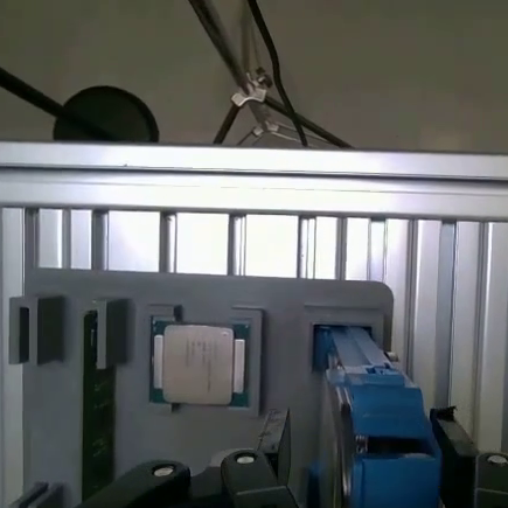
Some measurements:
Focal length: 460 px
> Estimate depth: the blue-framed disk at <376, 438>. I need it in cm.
The camera is 11.5 cm from the blue-framed disk at <376, 438>.
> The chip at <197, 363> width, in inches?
Something like 2.0 in.
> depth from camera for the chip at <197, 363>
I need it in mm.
Looks like 244 mm.
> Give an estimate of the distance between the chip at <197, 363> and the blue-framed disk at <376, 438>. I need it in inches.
They're about 6.0 in apart.
